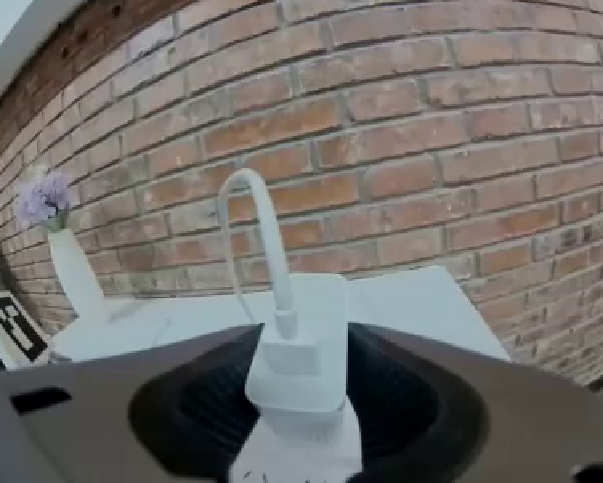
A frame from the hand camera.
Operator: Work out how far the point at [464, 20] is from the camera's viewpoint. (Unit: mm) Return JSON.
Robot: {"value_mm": 237}
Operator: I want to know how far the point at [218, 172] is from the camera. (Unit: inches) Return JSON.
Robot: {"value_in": 15}
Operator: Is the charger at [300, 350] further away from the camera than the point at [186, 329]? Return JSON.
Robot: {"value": false}
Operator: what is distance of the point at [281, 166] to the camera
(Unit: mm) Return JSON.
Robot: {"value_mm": 370}
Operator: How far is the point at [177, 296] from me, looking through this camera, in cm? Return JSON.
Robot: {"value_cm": 51}
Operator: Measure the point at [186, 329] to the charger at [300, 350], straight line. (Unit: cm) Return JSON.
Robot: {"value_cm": 39}
